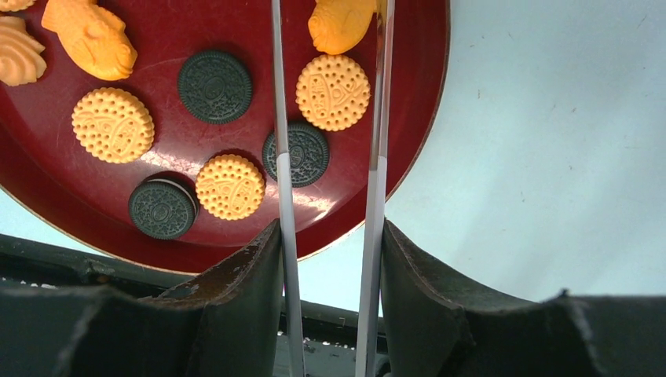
1. Estimate the camera's range to the spot at pixel 222,246. Give it in cm. Return JSON.
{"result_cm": 26.0}
2. Farther one, the spot at pixel 254,254 or the spot at pixel 94,132? Return JSON.
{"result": "spot at pixel 94,132"}
3. Give the range difference of the spot at pixel 426,152 relative to the spot at pixel 437,266. Give it in cm. Return JSON.
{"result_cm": 16.0}
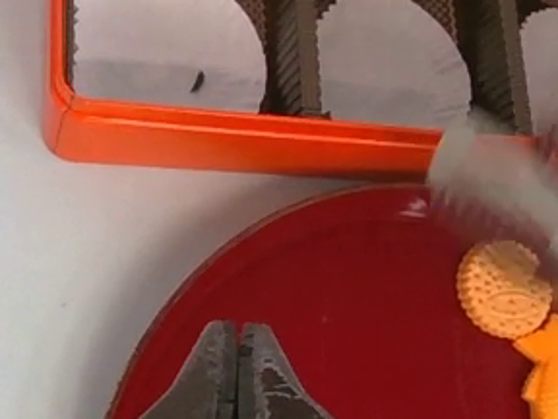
4. Estimate the camera's range to the spot at pixel 382,258. Give it in cm. Return JSON.
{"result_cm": 39.1}
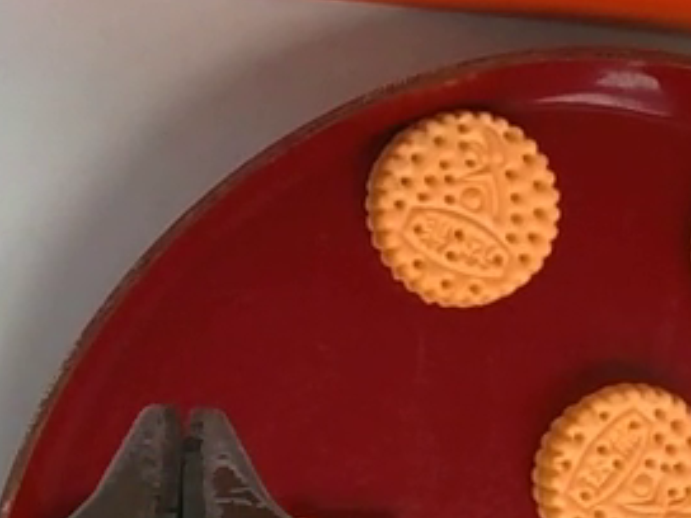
5. Estimate the camera's range to the spot at pixel 110,491. Give it in cm. Return JSON.
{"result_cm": 10.8}
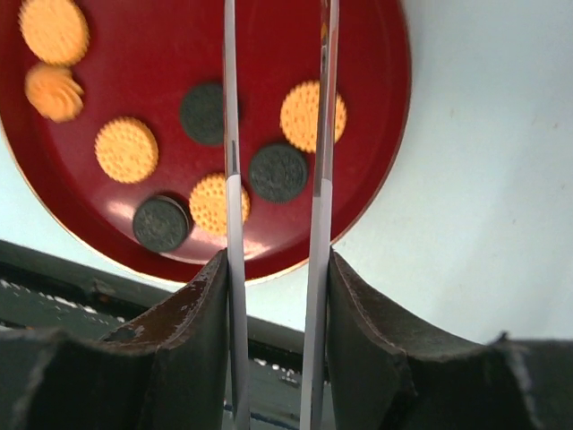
6. Estimate the camera's range to the spot at pixel 26,56. Give it in cm. Return JSON.
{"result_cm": 28.8}
